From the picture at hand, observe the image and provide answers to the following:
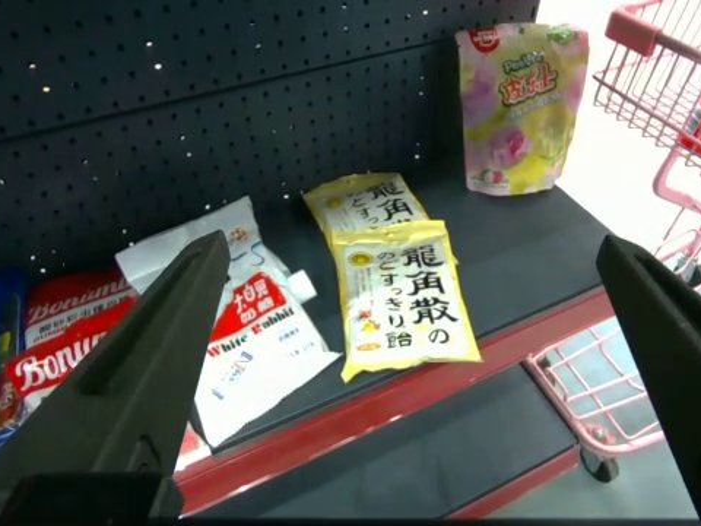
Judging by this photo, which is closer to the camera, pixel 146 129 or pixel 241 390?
pixel 241 390

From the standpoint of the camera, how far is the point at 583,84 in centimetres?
59.0

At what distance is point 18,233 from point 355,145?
39.6cm

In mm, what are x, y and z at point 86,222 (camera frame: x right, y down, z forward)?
(-297, -45, 563)

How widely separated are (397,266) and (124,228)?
1.075ft

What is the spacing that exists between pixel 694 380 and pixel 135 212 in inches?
23.26

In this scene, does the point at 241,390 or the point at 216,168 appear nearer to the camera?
the point at 241,390

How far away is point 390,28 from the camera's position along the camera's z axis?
55.0 cm

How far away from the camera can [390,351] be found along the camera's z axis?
451 mm

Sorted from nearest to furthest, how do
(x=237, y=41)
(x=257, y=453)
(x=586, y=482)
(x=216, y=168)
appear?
(x=257, y=453) < (x=237, y=41) < (x=216, y=168) < (x=586, y=482)

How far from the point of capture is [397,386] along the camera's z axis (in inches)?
18.04

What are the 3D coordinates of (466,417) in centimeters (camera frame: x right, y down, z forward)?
(20.8, 27.6, 84.1)

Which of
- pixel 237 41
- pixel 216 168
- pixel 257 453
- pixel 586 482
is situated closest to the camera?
pixel 257 453

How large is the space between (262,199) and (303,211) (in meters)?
0.055

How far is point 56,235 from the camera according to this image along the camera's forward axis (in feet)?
1.832

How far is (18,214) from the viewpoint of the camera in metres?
0.528

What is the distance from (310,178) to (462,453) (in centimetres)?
52.3

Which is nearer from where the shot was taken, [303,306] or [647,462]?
[303,306]

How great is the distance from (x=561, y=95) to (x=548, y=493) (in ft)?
2.284

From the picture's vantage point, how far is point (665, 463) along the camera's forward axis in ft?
2.917

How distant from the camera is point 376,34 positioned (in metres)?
0.549

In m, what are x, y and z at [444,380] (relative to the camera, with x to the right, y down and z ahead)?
(0.096, 0.119, 0.477)

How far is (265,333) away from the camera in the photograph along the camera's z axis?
0.462m
